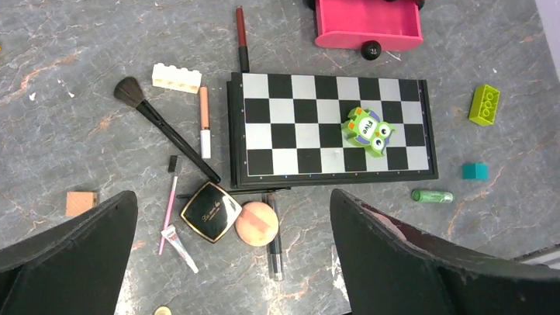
**Question:** Sliding the round peach puff at <257, 224> straight sideways in the image until it meets the green owl toy at <368, 130>, which direction would it travel: right or left? Format: JSON
**Answer:** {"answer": "right"}

**Question:** From the camera's angle, does the green owl toy at <368, 130> head right if it's pushed away from the black square compact at <211, 212>? Format: JSON
**Answer:** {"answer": "yes"}

**Question:** If this image were rotated 180 degrees, which side of the gripper would the black long-handled brush at <167, 126> be on, right or left? Format: JSON
**Answer:** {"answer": "right"}

**Question:** Could the gripper sweep through the whole left half of the photo and hit the black long-handled brush at <167, 126>? Format: JSON
**Answer:** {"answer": "yes"}

**Question:** When the thin pink pencil at <169, 212> is dragged toward the photo's centre, which side of it trails, left or right? Format: JSON
**Answer:** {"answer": "left"}

**Question:** Which side of the dark pencil at <275, 244>, left or right, should a spoon go if it must sit between the dark pencil at <275, 244> and the thin pink pencil at <169, 212> in the picture? Format: JSON
**Answer:** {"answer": "left"}

